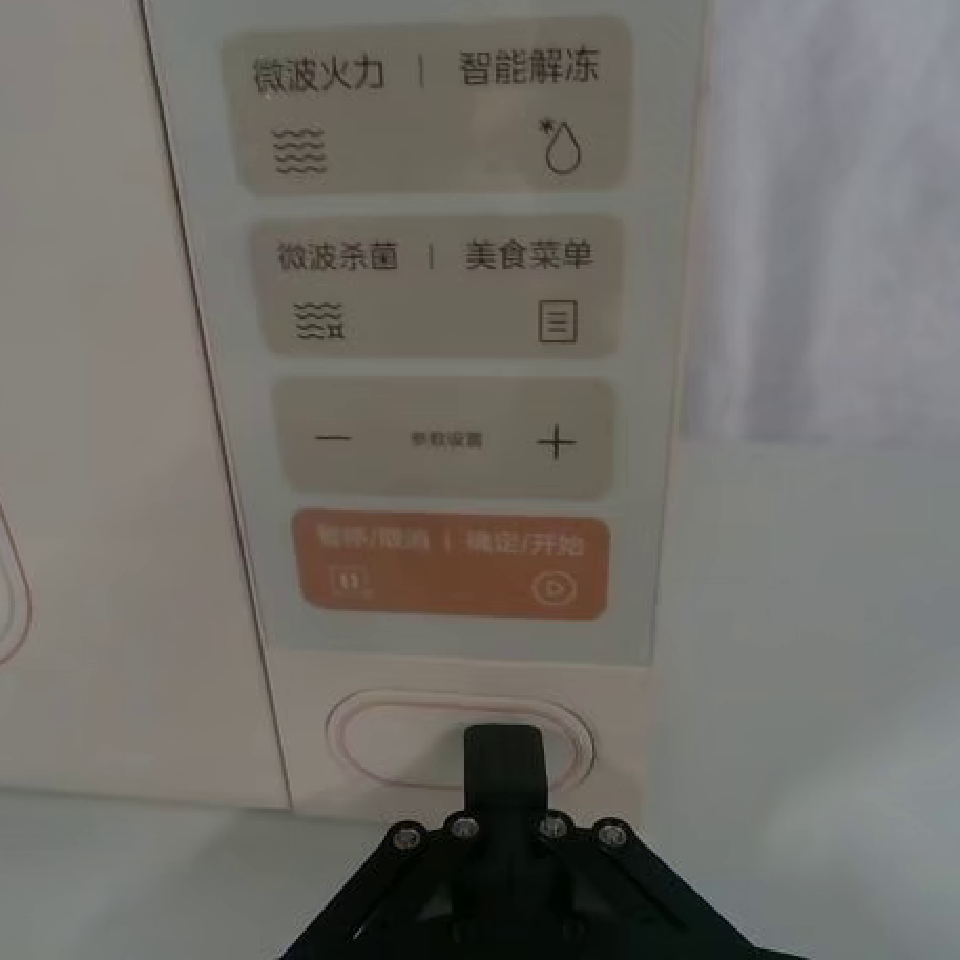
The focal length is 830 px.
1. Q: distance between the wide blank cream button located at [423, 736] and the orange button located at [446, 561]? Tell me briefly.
Roughly 1.8 inches.
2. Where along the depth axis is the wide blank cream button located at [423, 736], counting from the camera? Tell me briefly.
Looks like 6.9 inches.
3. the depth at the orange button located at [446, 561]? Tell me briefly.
Approximately 6.0 inches.
